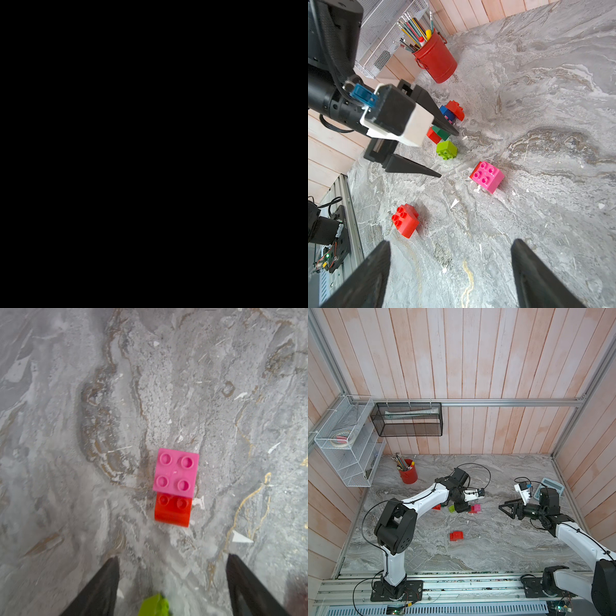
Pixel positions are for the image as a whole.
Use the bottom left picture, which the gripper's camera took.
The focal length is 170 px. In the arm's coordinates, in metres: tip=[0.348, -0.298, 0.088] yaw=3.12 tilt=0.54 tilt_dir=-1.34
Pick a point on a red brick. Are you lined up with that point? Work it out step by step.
Red brick: pixel (173, 512)
Going straight down, the gripper lands at: (184, 526)
Gap right in the image ≈ -0.006 m
Gap up in the image ≈ 0.017 m
Image right, in the arm's axes = (cos(yaw), sin(yaw)) = (cos(3.12), sin(3.12)) = (-1.000, 0.022)
Image up, in the arm's axes = (-sin(yaw), cos(yaw)) = (-0.022, -1.000)
Move = gap right * image right + gap up * image up = -0.006 * (-1.000, 0.022) + 0.017 * (-0.022, -1.000) = (0.006, -0.017) m
Goal = tip + move = (0.348, -0.298) + (0.006, -0.017) = (0.354, -0.315) m
Distance to move = sqrt(0.006^2 + (-0.017)^2) = 0.018 m
Lined up (within 0.02 m)? 0.018 < 0.02, so yes
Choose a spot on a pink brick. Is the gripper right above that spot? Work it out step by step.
Pink brick: pixel (175, 470)
Going straight down, the gripper lands at: (184, 526)
Gap right in the image ≈ -0.002 m
Gap up in the image ≈ 0.049 m
Image right, in the arm's axes = (cos(yaw), sin(yaw)) = (cos(3.12), sin(3.12)) = (-1.000, 0.022)
Image up, in the arm's axes = (-sin(yaw), cos(yaw)) = (-0.022, -1.000)
Move = gap right * image right + gap up * image up = -0.002 * (-1.000, 0.022) + 0.049 * (-0.022, -1.000) = (0.001, -0.049) m
Goal = tip + move = (0.348, -0.298) + (0.001, -0.049) = (0.349, -0.347) m
Distance to move = sqrt(0.001^2 + (-0.049)^2) = 0.049 m
Lined up (within 0.02 m)? 0.049 >= 0.02, so no
